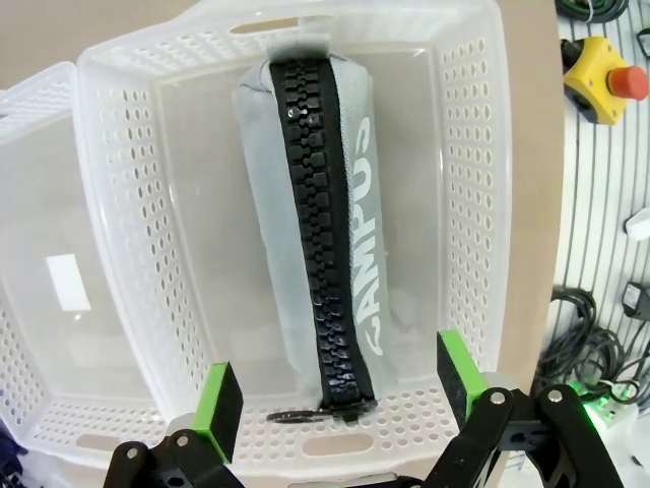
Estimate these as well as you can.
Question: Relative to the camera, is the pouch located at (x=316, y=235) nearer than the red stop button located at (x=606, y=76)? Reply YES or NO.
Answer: YES

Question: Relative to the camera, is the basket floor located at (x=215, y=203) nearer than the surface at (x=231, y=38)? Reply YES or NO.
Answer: NO

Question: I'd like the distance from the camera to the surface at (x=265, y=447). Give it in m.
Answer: 0.249 meters

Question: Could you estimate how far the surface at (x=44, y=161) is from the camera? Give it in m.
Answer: 0.222 meters

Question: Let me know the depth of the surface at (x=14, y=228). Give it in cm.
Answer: 23.8 centimeters

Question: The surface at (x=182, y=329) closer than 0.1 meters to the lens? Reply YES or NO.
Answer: NO

